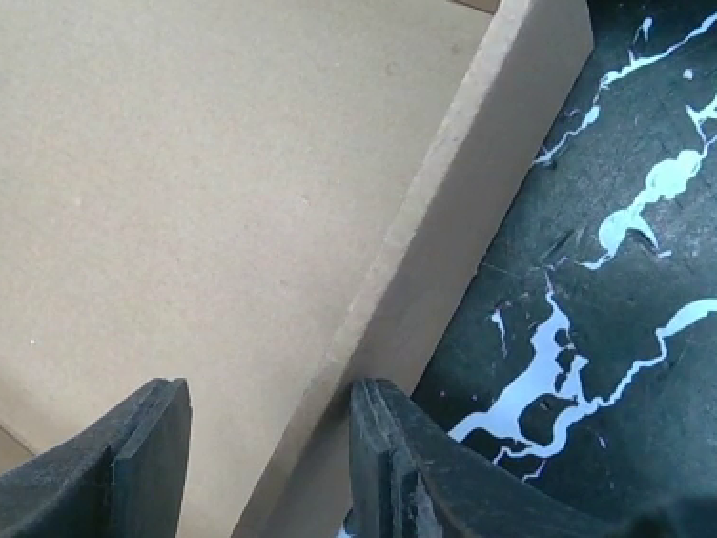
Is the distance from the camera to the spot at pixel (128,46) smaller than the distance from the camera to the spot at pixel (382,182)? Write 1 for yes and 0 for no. 0
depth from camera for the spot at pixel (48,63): 24.4 centimeters
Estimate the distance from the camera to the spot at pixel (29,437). 23.9 centimeters
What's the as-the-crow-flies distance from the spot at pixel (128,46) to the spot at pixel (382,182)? 9.6 centimeters
